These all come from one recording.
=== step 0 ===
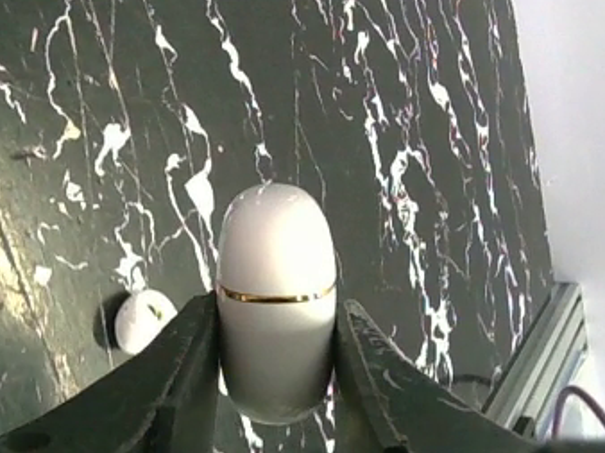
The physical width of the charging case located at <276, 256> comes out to 2.1 centimeters.
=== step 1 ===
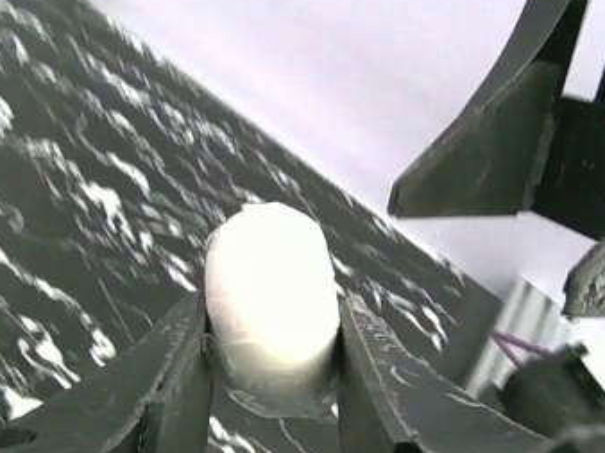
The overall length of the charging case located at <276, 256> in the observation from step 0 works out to 4.6 centimeters.
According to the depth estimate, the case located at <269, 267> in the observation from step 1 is 12.0 centimeters from the camera.
